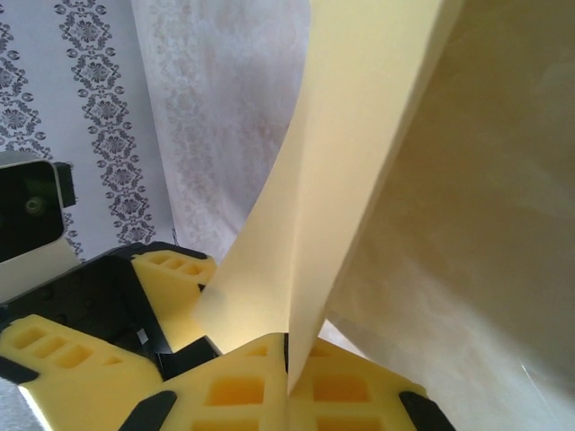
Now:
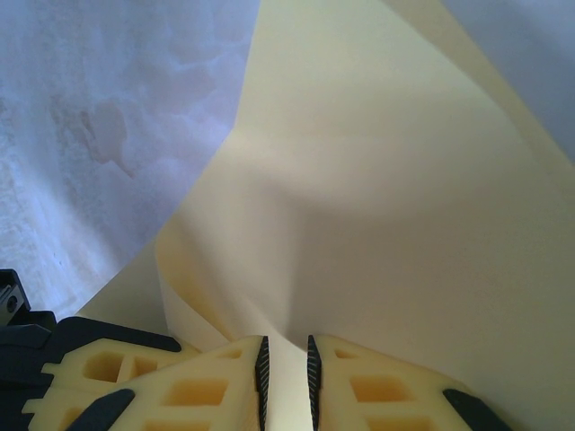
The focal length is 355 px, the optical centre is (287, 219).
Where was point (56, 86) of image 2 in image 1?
[264, 105]
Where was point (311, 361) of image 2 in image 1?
on the gripper
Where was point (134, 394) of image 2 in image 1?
on the gripper
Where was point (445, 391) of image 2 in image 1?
on the gripper
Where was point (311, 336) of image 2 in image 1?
on the gripper
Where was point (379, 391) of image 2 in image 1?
on the gripper
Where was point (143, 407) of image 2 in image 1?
on the gripper
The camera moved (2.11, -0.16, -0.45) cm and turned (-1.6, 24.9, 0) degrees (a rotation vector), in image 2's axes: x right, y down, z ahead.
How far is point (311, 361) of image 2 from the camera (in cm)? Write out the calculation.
In image 1: it moves with the camera, so can't triangulate
Estimated depth ≈ 8.5 cm
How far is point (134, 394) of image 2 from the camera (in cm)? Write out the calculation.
In image 1: it moves with the camera, so can't triangulate
Estimated depth ≈ 6.3 cm
